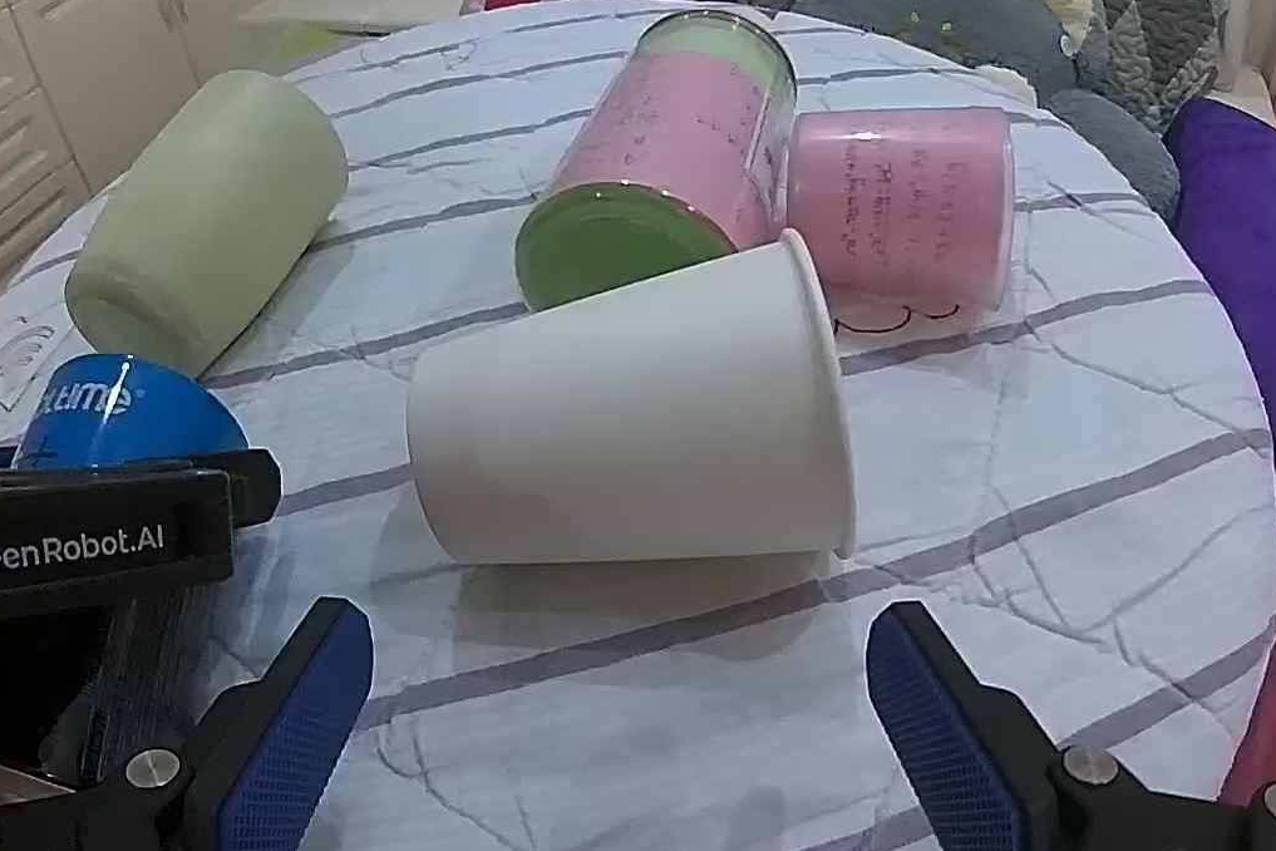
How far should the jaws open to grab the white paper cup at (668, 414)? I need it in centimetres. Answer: 5.5 cm.
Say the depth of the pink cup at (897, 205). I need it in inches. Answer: 8.2 in.
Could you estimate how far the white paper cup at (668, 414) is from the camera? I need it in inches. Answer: 5.6 in.
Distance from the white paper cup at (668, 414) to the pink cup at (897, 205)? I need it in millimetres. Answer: 114 mm.
